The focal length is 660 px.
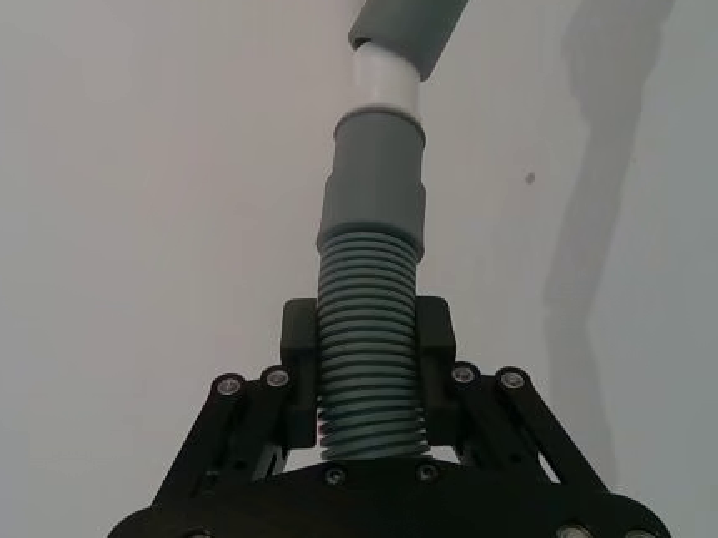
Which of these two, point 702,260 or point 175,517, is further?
point 702,260

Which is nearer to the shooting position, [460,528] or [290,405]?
[460,528]

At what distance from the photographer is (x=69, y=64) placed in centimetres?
47.9

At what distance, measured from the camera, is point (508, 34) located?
12.53 inches

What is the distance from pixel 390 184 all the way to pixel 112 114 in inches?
15.00

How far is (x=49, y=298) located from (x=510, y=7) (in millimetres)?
325

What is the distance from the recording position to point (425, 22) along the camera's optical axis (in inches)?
6.86

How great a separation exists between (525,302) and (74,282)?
30.0cm

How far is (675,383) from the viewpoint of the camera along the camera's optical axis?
7.98 inches

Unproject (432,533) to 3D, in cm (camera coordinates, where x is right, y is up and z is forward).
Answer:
(1.1, -4.0, 10.0)

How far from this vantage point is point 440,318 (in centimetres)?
15.5

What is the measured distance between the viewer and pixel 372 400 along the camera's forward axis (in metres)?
0.147

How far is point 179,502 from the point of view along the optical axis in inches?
4.21

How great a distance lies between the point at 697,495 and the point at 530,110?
17.0cm

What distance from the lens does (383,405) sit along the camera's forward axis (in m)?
0.147

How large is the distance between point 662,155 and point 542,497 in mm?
161

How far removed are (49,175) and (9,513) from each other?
21.8 centimetres

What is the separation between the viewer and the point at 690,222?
212 mm

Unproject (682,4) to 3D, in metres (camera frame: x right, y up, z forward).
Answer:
(0.116, 0.095, 0.233)

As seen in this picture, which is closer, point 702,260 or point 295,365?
point 295,365

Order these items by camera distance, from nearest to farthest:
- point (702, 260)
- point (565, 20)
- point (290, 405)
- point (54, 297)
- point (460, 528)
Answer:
point (460, 528) → point (290, 405) → point (702, 260) → point (565, 20) → point (54, 297)

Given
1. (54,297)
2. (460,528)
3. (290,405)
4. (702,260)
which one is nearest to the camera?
(460,528)

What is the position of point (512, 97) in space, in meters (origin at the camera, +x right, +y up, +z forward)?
(0.071, 0.080, 0.303)
